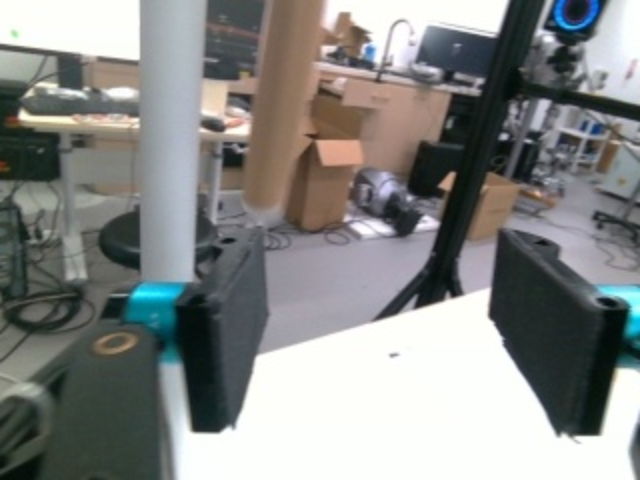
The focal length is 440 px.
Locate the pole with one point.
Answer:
(173, 141)

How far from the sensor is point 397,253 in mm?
2400

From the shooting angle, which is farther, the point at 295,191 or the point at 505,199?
the point at 505,199

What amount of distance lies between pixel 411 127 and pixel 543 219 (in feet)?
4.208

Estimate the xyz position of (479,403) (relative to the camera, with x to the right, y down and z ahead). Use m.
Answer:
(0.195, 0.199, 0.521)

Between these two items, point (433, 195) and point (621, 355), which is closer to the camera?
point (621, 355)

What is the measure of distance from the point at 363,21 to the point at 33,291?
2.834m

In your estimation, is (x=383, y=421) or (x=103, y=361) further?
(x=383, y=421)

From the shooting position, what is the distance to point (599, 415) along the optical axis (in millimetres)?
72

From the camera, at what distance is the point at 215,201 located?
2054mm

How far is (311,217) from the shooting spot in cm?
241.7

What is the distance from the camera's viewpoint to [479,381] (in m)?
0.557

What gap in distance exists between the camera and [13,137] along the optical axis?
236.2 cm

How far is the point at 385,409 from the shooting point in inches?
19.24

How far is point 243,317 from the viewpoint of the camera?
0.272 ft

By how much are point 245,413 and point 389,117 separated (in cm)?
282.8

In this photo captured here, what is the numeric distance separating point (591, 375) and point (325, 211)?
93.77 inches

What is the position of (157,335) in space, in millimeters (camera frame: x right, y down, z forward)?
(-27, 16, 72)
